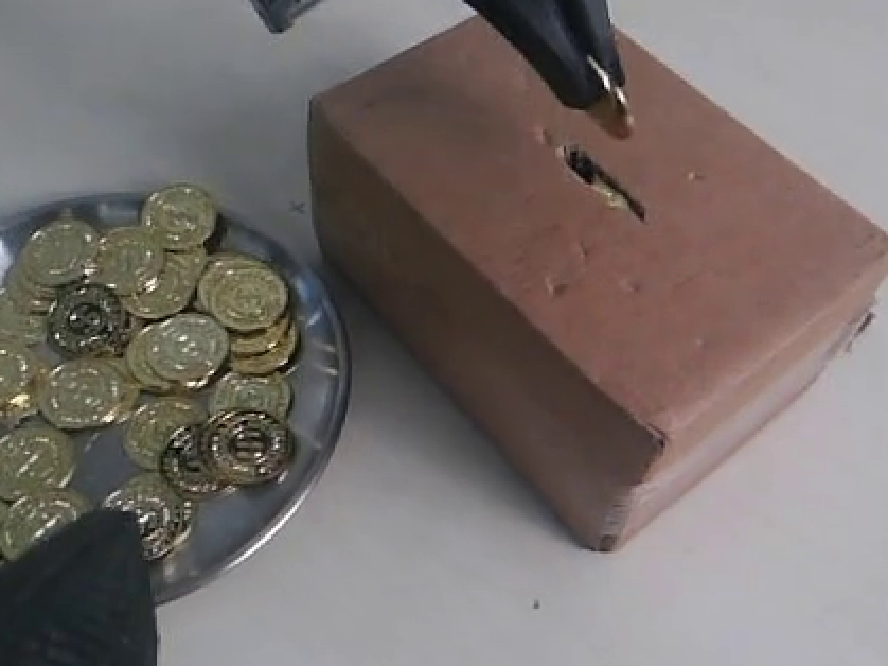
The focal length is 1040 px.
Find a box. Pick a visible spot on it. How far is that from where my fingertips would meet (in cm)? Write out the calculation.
Where the fingertips would meet: at (522, 576), depth ≈ 12.0 cm
Box: at (624, 302), depth ≈ 36.4 cm
Forward = object depth - fingertip depth = 36.4 - 12.0 = 24.4 cm
Right of the fingertips ≈ 3.9 cm
Down from the fingertips ≈ -2.7 cm
Straight-line distance = √(forward² + right² + down²) = √(24.4² + 3.9² + (-2.7)²) = 24.9 cm
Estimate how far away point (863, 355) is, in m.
0.490
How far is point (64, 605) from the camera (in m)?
0.099
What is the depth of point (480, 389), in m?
0.425
